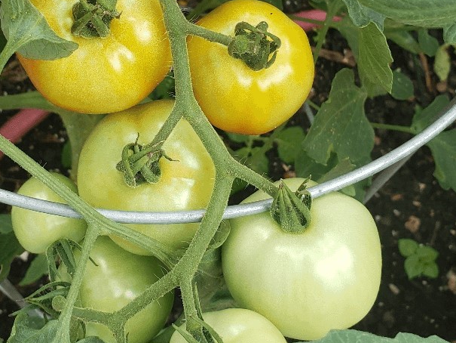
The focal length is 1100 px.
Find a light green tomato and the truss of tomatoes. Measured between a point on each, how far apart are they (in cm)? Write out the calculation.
Light green tomato: at (306, 267), depth ~ 40.0 cm
Truss of tomatoes: at (142, 54), depth ~ 41.4 cm
Offset in the image plane ~ 9.7 cm
Depth offset = 41.4 - 40.0 = 1.4 cm
Total distance = sqrt(offset in the image plane**2 + depth offset**2) = sqrt(9.7**2 + 1.4**2) = 9.8 cm
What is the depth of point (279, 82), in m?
0.43
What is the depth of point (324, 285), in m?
0.40
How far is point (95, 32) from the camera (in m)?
0.41
